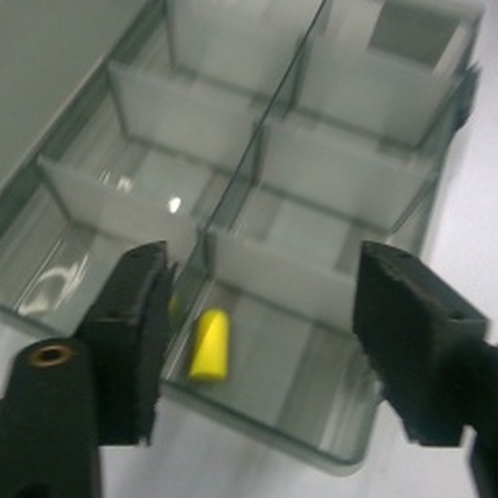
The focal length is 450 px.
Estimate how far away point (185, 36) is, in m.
0.206
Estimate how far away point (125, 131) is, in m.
0.203
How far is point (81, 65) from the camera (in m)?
0.223
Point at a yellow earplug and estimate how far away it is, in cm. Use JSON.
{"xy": [212, 326], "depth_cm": 15.8}
